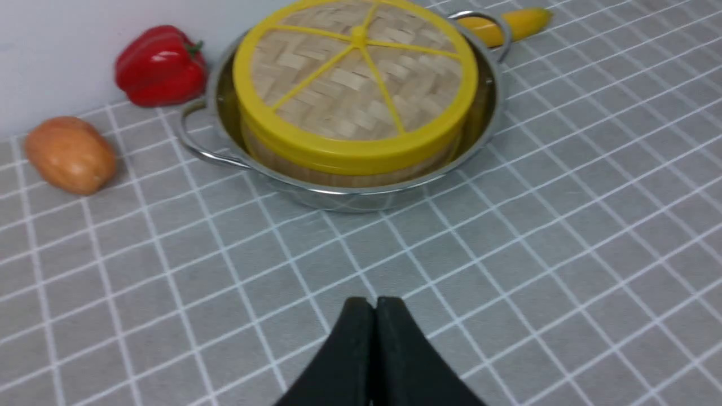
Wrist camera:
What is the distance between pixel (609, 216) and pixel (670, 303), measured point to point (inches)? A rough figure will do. 3in
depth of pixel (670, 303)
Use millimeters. 413mm
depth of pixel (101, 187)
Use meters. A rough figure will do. 0.47m
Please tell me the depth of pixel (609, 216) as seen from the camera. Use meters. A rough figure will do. 0.46m
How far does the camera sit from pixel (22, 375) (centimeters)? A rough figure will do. 37cm
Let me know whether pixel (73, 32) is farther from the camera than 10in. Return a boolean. True
